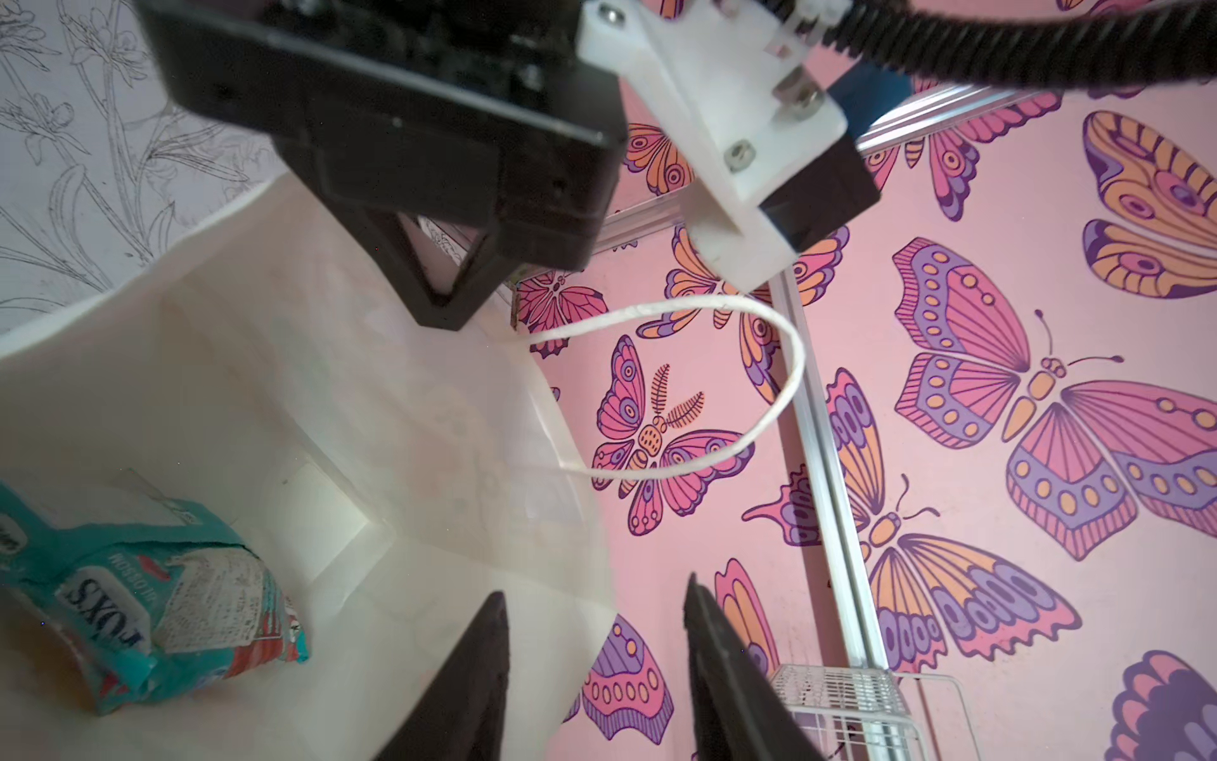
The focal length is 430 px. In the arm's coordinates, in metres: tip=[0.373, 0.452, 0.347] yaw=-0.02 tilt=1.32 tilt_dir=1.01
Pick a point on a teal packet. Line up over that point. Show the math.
Teal packet: pixel (167, 606)
Spot straight below the gripper: (117, 625)
Error right in the image ≈ 0.016 m
Error up in the image ≈ 0.007 m
Image right, in the arm's axes = (cos(yaw), sin(yaw)) = (cos(-0.02), sin(-0.02)) = (1.000, -0.020)
Image up, in the arm's axes = (-sin(yaw), cos(yaw)) = (0.020, 1.000)
Move = error right · image right + error up · image up = 0.016 · (1.000, -0.020) + 0.007 · (0.020, 1.000) = (0.016, 0.007) m
New position = tip + move = (0.373, 0.452) + (0.016, 0.007) = (0.389, 0.459) m
Distance to move = √(0.016² + 0.007²) = 0.017 m
Lined up already (within 0.02 m)? 0.017 < 0.02, so yes
